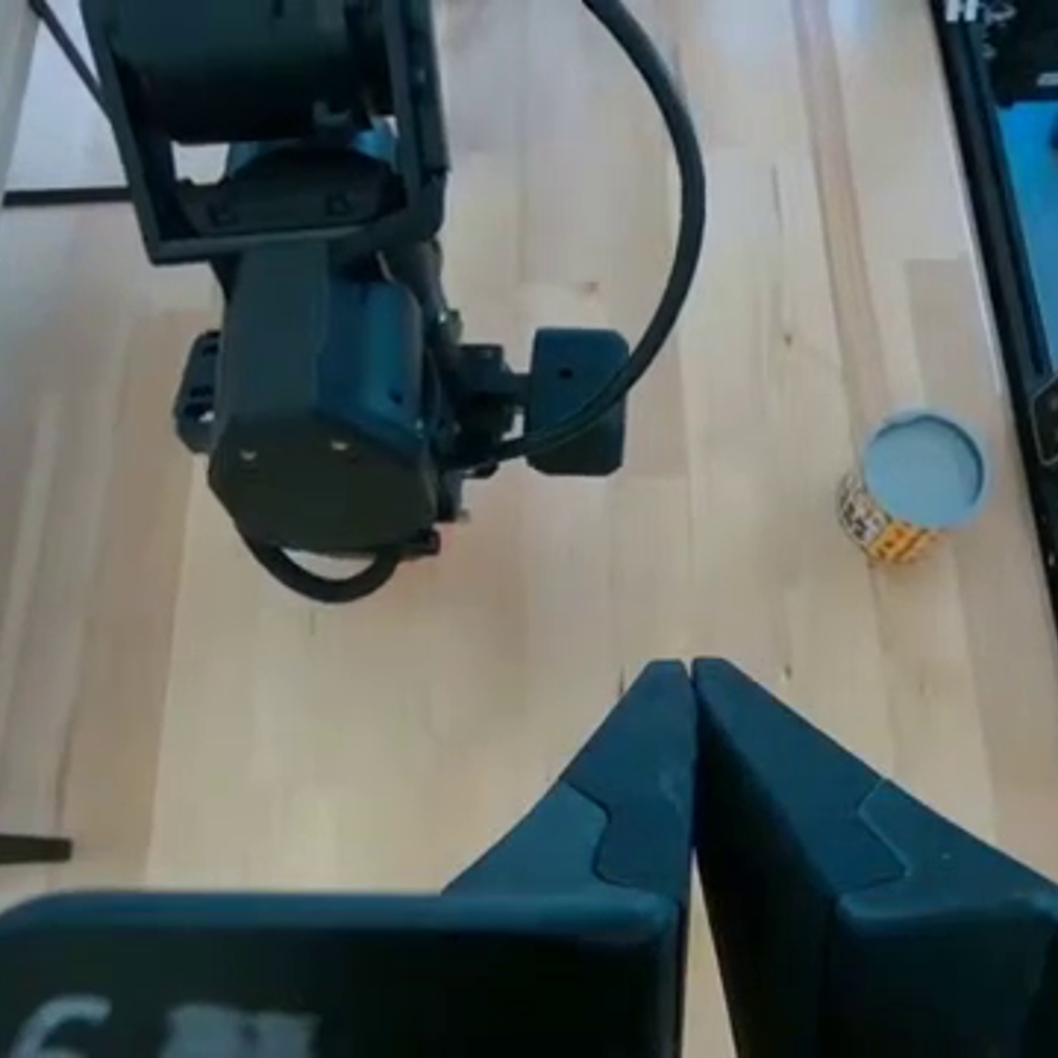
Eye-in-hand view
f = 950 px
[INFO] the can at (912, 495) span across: 8 centimetres.
